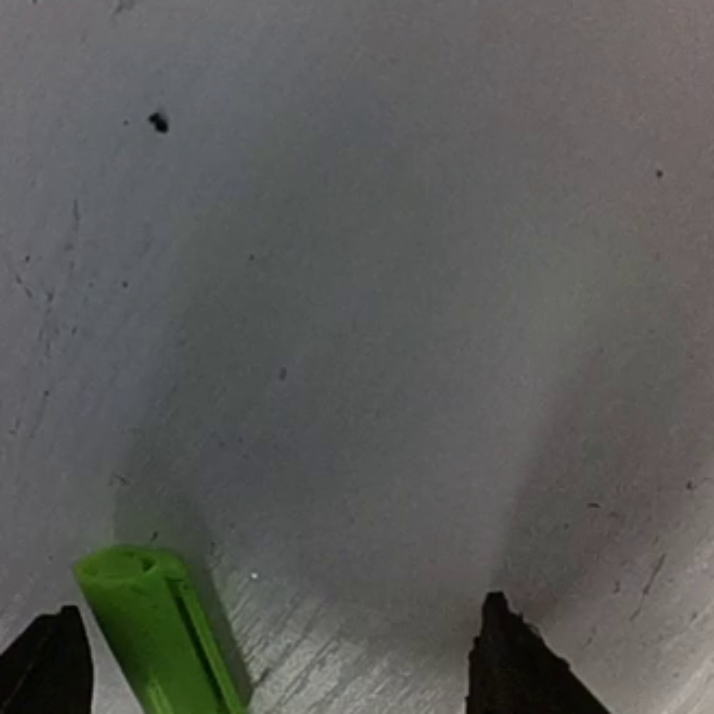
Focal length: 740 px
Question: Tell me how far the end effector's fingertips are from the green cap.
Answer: approx 1.8 cm

